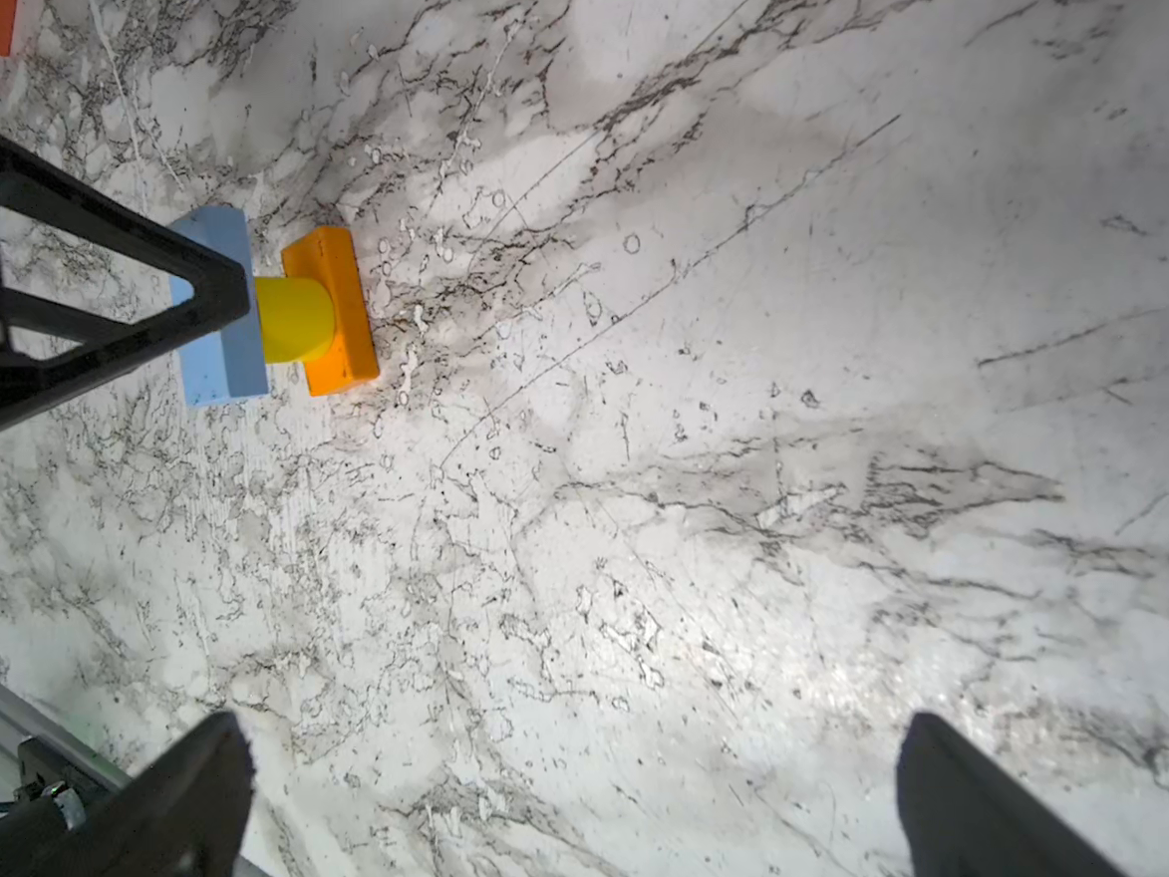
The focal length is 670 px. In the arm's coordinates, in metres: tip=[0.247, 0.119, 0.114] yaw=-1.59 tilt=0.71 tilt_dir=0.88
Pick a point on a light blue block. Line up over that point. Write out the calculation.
Light blue block: at (221, 364)
Where the gripper would land: (782, 555)
Gap right in the image ≈ -0.164 m
Gap up in the image ≈ 0.048 m
Image right, in the arm's axes = (cos(yaw), sin(yaw)) = (cos(-1.59), sin(-1.59)) = (-0.019, -1.000)
Image up, in the arm's axes = (-sin(yaw), cos(yaw)) = (1.000, -0.019)
Move = gap right · image right + gap up · image up = -0.164 · (-0.019, -1.000) + 0.048 · (1.000, -0.019) = (0.051, 0.163) m
Target = tip + move = (0.247, 0.119) + (0.051, 0.163) = (0.298, 0.282) m
Distance to move = √(0.051² + 0.163²) = 0.171 m
Lined up already (within 0.02 m)? 0.171 ≥ 0.02, so no
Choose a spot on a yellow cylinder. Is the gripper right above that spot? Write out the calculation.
Yellow cylinder: at (295, 302)
Where the gripper would land: (782, 555)
Gap right in the image ≈ -0.168 m
Gap up in the image ≈ 0.068 m
Image right, in the arm's axes = (cos(yaw), sin(yaw)) = (cos(-1.59), sin(-1.59)) = (-0.019, -1.000)
Image up, in the arm's axes = (-sin(yaw), cos(yaw)) = (1.000, -0.019)
Move = gap right · image right + gap up · image up = -0.168 · (-0.019, -1.000) + 0.068 · (1.000, -0.019) = (0.071, 0.167) m
Target = tip + move = (0.247, 0.119) + (0.071, 0.167) = (0.318, 0.286) m
Distance to move = √(0.071² + 0.167²) = 0.181 m
Lined up (within 0.02 m)? 0.181 ≥ 0.02, so no
